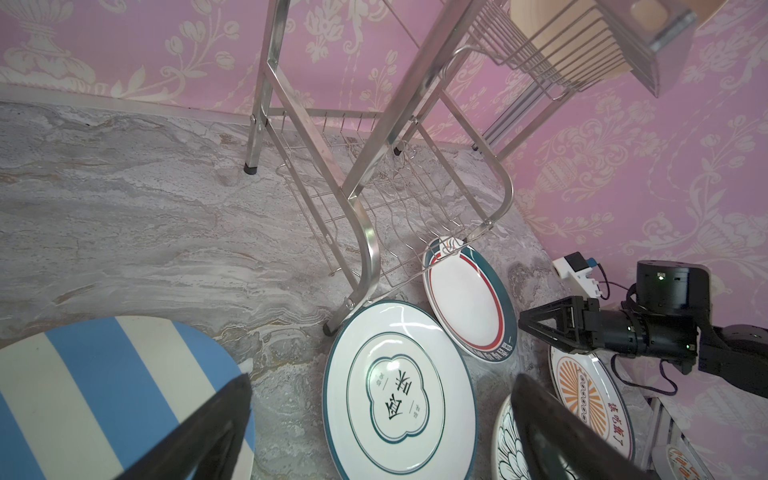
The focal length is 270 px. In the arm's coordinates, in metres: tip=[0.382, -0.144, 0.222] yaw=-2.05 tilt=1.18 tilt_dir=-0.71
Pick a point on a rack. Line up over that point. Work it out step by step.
Rack: at (380, 195)
Going straight down, the gripper lands at: (262, 433)
Offset right in the image ≈ 0.119 m
Offset up in the image ≈ 0.333 m
Image right, in the arm's axes = (cos(yaw), sin(yaw)) = (cos(-2.05), sin(-2.05)) = (-0.461, -0.887)
Image up, in the arm's axes = (-sin(yaw), cos(yaw)) = (0.887, -0.461)
Move = offset right * image right + offset up * image up = 0.119 * (-0.461, -0.887) + 0.333 * (0.887, -0.461) = (0.241, -0.259) m
New position = tip + move = (0.382, -0.144) + (0.241, -0.259) = (0.623, -0.403) m
Length of the move = sqrt(0.241^2 + (-0.259)^2) = 0.354 m
Lined up before the move (within 0.02 m)? 0.354 >= 0.02, so no
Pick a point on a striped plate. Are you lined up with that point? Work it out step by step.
Striped plate: at (102, 382)
Going straight down, the gripper lands at: (262, 433)
Offset right in the image ≈ -0.124 m
Offset up in the image ≈ 0.027 m
Image right, in the arm's axes = (cos(yaw), sin(yaw)) = (cos(-2.05), sin(-2.05)) = (-0.461, -0.887)
Image up, in the arm's axes = (-sin(yaw), cos(yaw)) = (0.887, -0.461)
Move = offset right * image right + offset up * image up = -0.124 * (-0.461, -0.887) + 0.027 * (0.887, -0.461) = (0.081, 0.098) m
New position = tip + move = (0.382, -0.144) + (0.081, 0.098) = (0.463, -0.046) m
Length of the move = sqrt(0.081^2 + 0.098^2) = 0.127 m
Lined up (within 0.02 m)? 0.127 >= 0.02, so no
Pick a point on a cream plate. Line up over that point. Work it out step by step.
Cream plate: at (398, 397)
Going straight down, the gripper lands at: (262, 433)
Offset right in the image ≈ 0.144 m
Offset up in the image ≈ 0.035 m
Image right, in the arm's axes = (cos(yaw), sin(yaw)) = (cos(-2.05), sin(-2.05)) = (-0.461, -0.887)
Image up, in the arm's axes = (-sin(yaw), cos(yaw)) = (0.887, -0.461)
Move = offset right * image right + offset up * image up = 0.144 * (-0.461, -0.887) + 0.035 * (0.887, -0.461) = (-0.035, -0.144) m
New position = tip + move = (0.382, -0.144) + (-0.035, -0.144) = (0.347, -0.288) m
Length of the move = sqrt((-0.035)^2 + (-0.144)^2) = 0.148 m
Lined up before the move (within 0.02 m)? 0.148 >= 0.02, so no
